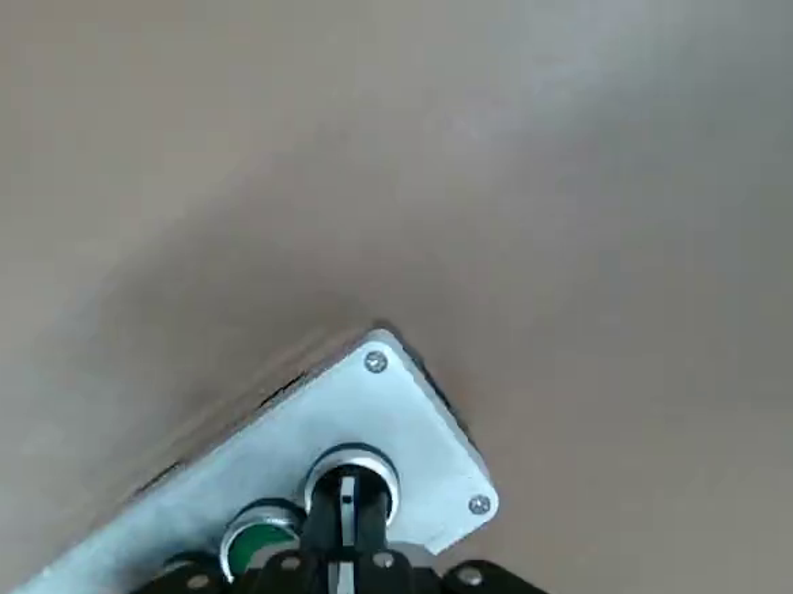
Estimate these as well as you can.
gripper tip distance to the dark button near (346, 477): 1.0 cm
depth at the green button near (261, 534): 15.8 cm
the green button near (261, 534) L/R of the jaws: left
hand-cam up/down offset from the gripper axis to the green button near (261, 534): 0.8 cm down
